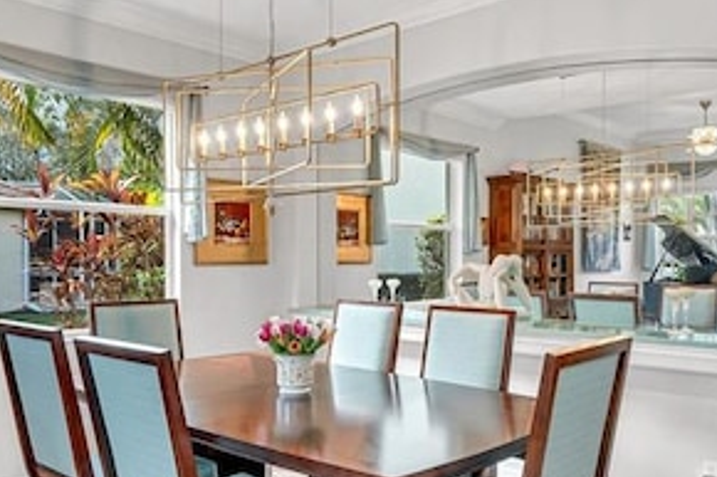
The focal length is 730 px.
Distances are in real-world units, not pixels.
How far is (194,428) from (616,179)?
16.6 feet

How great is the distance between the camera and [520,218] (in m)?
6.77

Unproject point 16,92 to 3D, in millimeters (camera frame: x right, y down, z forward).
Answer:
(-1843, -769, 4236)

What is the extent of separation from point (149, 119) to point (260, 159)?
28.0 inches

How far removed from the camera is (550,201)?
6100mm

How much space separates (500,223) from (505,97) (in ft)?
3.77

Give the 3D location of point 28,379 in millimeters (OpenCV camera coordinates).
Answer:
(-1111, 492, 2538)

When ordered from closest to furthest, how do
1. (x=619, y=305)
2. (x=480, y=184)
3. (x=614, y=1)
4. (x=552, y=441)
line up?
(x=552, y=441)
(x=614, y=1)
(x=619, y=305)
(x=480, y=184)

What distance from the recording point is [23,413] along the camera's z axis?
2649mm

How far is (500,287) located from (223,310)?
5.89 ft

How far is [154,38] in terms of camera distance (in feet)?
15.2

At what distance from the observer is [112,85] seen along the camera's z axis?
14.0 ft

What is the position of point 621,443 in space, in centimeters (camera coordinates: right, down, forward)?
(135, 105, 351)

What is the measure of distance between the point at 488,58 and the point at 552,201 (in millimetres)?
2494

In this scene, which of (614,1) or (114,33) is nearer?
(614,1)

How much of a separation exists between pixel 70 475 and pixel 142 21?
2912 millimetres

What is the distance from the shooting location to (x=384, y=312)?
348cm

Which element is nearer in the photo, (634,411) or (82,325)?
(634,411)

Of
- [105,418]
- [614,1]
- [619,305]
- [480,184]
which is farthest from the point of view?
[480,184]

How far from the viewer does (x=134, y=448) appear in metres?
2.01

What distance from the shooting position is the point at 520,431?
213cm

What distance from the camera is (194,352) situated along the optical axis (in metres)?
4.62

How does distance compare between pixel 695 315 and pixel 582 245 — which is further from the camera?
pixel 582 245
